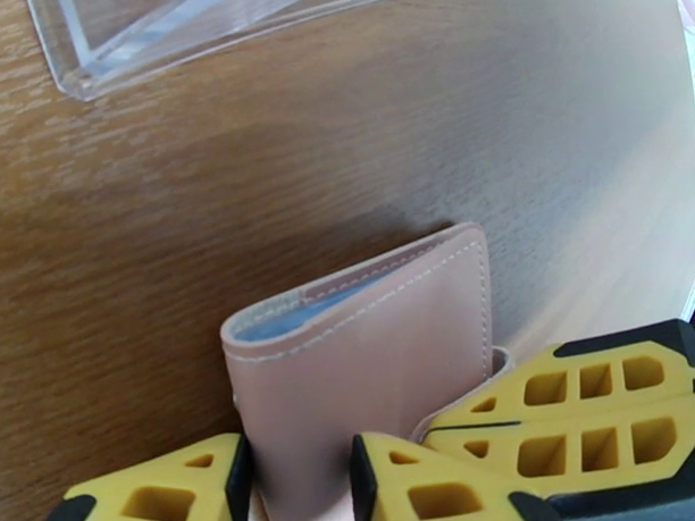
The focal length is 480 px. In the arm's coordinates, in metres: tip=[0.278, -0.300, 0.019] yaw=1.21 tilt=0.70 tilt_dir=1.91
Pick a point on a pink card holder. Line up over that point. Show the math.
Pink card holder: pixel (375, 351)
Spot straight below the gripper: (320, 442)
Offset right in the picture ≈ 0.008 m
Offset up in the picture ≈ 0.020 m
Picture right, in the arm's axes = (cos(yaw), sin(yaw)) = (cos(1.21), sin(1.21)) = (0.353, 0.936)
Picture up, in the arm's axes = (-sin(yaw), cos(yaw)) = (-0.936, 0.353)
Move = offset right · picture right + offset up · picture up = 0.008 · (0.353, 0.936) + 0.020 · (-0.936, 0.353) = (-0.016, 0.015) m
Target = tip + move = (0.278, -0.300) + (-0.016, 0.015) = (0.262, -0.285) m
Length of the move = √((-0.016)² + 0.015²) = 0.022 m
Lined up to begin with (within 0.02 m)? 0.022 ≥ 0.02, so no
